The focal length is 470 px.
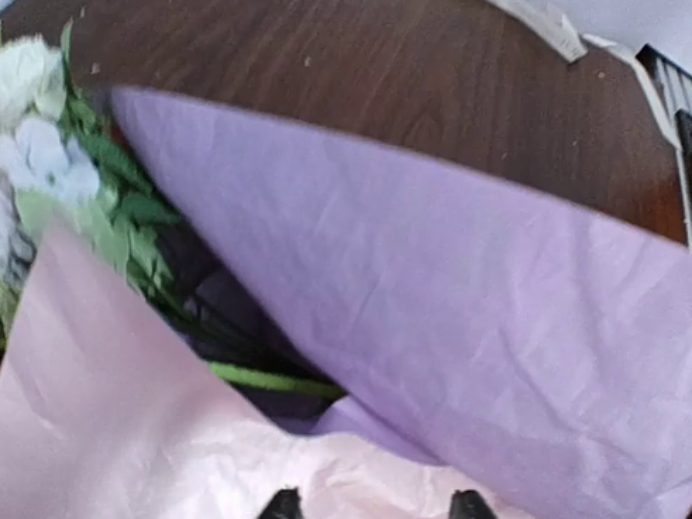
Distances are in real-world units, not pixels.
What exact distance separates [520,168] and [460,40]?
0.155 meters

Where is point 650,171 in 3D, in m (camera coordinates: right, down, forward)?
(0.303, -0.090, 0.401)

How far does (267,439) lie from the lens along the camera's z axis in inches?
8.11

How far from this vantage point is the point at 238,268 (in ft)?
0.624

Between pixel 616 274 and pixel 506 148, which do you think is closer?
pixel 616 274

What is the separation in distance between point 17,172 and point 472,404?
0.662 ft

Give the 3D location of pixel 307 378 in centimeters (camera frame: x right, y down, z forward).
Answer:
(-2.0, 6.3, 24.5)

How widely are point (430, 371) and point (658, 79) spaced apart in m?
0.565

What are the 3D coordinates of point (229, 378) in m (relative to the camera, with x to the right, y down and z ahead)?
(-0.054, 0.054, 0.209)

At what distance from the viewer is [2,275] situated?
0.532ft

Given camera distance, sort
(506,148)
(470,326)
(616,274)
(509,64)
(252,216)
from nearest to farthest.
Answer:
1. (616,274)
2. (470,326)
3. (252,216)
4. (506,148)
5. (509,64)

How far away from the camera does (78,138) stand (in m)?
0.189

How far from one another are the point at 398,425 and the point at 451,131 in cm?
24.9

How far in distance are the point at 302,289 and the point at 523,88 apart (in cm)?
33.8

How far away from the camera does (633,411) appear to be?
0.138 meters

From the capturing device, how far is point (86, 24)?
1.118 ft

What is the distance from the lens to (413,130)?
0.350m

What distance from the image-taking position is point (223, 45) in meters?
0.354

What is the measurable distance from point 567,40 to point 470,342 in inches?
16.74

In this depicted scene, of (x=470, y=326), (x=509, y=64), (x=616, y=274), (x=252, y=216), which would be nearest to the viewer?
(x=616, y=274)

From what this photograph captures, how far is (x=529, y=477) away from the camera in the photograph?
0.165 meters

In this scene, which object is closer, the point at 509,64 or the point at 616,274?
the point at 616,274

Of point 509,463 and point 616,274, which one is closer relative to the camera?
point 616,274
